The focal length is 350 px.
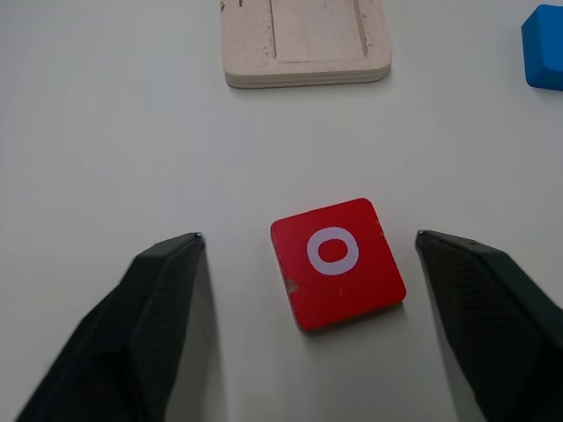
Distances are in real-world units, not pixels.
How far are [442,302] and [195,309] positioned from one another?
0.213ft

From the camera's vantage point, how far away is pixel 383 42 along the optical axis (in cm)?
12.6

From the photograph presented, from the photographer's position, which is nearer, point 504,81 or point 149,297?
point 149,297

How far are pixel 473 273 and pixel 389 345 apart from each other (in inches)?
1.31

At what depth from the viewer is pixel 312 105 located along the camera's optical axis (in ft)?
0.408

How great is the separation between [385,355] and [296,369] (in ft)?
0.081

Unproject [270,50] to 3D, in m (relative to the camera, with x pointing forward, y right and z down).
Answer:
(0.123, -0.002, -0.057)

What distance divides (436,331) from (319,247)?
4.0 centimetres

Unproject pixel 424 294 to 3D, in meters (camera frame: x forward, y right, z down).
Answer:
(0.099, 0.042, 0.024)

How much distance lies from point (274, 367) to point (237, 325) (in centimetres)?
1.5

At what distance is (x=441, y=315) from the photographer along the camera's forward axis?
0.088m

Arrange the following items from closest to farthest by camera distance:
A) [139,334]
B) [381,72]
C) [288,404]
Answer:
[139,334]
[288,404]
[381,72]

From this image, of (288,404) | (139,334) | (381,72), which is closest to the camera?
(139,334)

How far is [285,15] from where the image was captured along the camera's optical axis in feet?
0.416

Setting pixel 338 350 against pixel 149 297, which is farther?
pixel 338 350

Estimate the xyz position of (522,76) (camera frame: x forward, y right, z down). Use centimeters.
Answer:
(13.0, 9.3, -5.1)

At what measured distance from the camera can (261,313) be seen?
0.097 m

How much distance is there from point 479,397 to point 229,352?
0.197 feet

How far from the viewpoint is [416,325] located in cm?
9.7

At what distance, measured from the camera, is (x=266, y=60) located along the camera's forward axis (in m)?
0.122

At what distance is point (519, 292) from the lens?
0.065 metres

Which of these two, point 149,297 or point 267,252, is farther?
point 267,252

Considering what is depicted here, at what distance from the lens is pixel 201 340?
9.5cm
